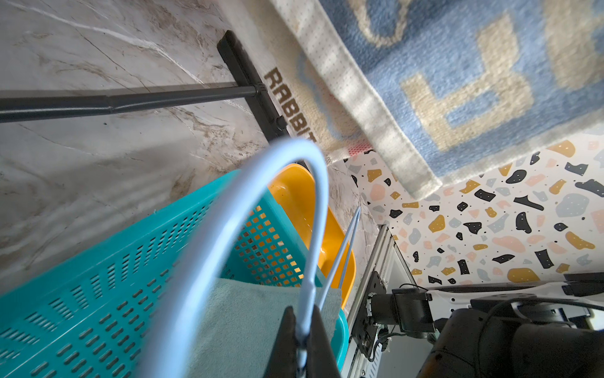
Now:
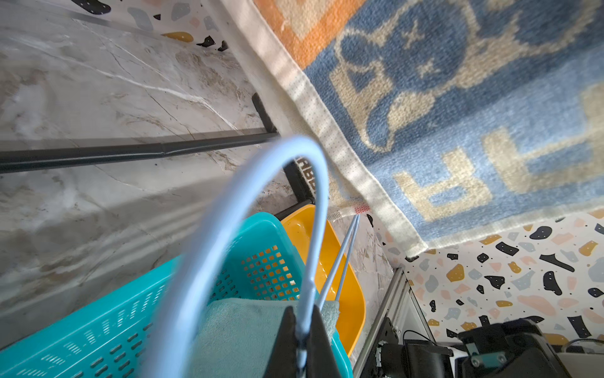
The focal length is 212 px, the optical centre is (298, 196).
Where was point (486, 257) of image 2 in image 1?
[465, 205]
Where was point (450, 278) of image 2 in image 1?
[432, 229]
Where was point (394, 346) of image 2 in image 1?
[383, 296]
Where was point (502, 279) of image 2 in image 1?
[479, 224]
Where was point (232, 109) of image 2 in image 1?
[194, 58]
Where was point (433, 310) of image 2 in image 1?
[416, 260]
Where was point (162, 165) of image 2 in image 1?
[113, 124]
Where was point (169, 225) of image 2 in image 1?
[133, 194]
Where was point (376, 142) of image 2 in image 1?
[380, 29]
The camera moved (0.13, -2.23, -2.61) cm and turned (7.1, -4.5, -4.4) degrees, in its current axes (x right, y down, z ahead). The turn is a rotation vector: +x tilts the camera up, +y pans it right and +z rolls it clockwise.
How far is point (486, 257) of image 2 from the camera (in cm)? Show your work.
Match in image 1: (465, 205)
Lens distortion: small
Corrected for the turn = (465, 205) rotated by (-7.1, 4.5, 4.4) degrees = (495, 248)
Shift in x = 495 - 486 = 9 px, too small to triangulate
Depth by eye: about 61.2 cm
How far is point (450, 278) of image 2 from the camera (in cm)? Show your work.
Match in image 1: (432, 229)
Lens distortion: small
Corrected for the turn = (432, 229) rotated by (-7.1, 4.5, 4.4) degrees = (457, 271)
Shift in x = 457 - 450 = 7 px, too small to triangulate
Depth by eye: about 67.1 cm
